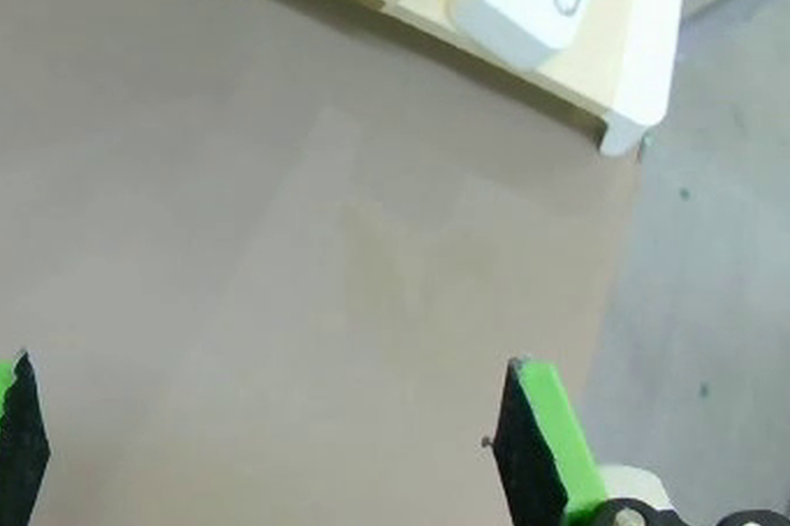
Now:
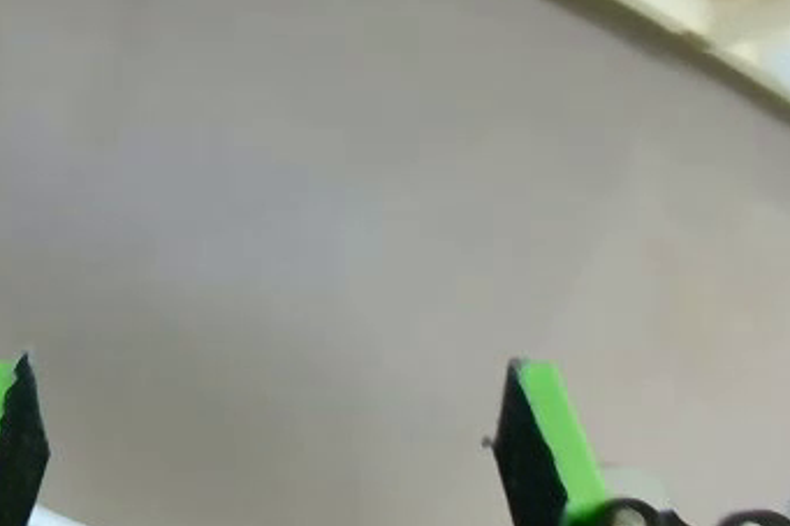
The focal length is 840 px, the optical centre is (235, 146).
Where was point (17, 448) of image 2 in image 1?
on the gripper
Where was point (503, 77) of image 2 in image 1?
[179, 50]
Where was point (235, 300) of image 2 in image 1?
out of view
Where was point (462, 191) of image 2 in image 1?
[130, 156]
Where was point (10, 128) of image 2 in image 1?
out of view
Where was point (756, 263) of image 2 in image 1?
[481, 239]
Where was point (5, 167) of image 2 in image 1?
out of view
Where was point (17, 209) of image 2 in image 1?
out of view
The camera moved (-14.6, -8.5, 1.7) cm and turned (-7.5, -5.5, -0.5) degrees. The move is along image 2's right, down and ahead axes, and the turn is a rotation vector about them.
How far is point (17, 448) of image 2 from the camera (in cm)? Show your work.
Same point in image 1: it moves with the camera, so can't triangulate
Estimated depth ≈ 12.2 cm
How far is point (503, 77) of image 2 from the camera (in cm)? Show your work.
Same point in image 1: (179, 50)
Lens distortion: too large to triangulate
Estimated depth ≈ 48.7 cm
